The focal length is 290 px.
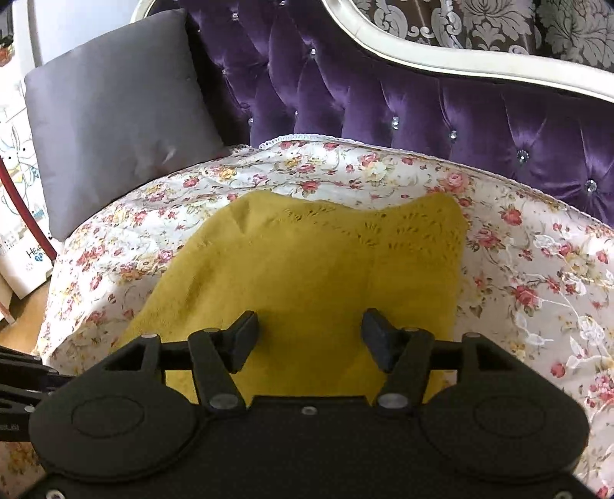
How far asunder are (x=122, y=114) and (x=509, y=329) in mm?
552

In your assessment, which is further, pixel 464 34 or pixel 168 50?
pixel 168 50

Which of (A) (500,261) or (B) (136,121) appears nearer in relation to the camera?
(A) (500,261)

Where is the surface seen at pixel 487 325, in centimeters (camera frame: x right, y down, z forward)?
(11.1, 4.7, 15.3)

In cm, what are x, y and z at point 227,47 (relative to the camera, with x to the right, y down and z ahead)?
(-16.2, -39.7, 43.4)

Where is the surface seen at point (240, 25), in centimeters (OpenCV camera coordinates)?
(-13.4, -42.5, 40.2)

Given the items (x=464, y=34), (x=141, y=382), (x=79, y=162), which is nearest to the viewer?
(x=141, y=382)

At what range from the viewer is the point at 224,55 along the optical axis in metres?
0.446

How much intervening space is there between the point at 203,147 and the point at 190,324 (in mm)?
386

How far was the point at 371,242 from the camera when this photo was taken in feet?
0.545

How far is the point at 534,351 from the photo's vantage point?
130 mm

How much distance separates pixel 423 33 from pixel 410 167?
0.755 feet

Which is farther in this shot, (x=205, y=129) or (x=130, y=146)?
(x=205, y=129)

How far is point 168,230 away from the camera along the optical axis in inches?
11.70

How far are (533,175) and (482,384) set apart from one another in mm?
309

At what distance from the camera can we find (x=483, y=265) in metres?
0.192

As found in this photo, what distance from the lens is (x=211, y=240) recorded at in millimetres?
202

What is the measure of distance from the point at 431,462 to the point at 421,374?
1.15 inches

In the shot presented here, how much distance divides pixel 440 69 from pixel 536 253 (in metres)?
0.269

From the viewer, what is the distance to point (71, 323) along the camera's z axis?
0.698ft

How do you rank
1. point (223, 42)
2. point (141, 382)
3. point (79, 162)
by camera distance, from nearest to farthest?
point (141, 382), point (79, 162), point (223, 42)

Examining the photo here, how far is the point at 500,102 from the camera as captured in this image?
248 millimetres

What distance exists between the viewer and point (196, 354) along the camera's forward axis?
76 millimetres
